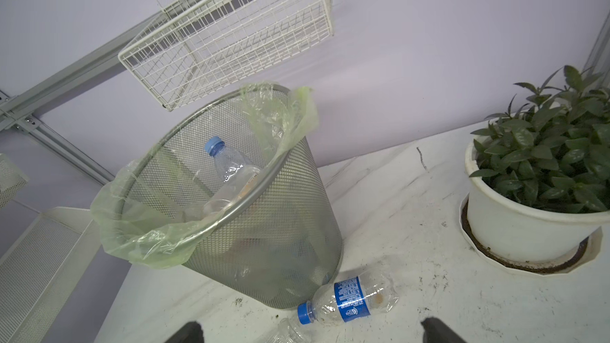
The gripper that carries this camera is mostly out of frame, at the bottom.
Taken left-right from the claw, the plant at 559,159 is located 26.7 cm to the right.
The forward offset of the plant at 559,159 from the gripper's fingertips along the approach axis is 17.1 cm.
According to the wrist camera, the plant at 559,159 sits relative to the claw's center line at 1.3 cm up.
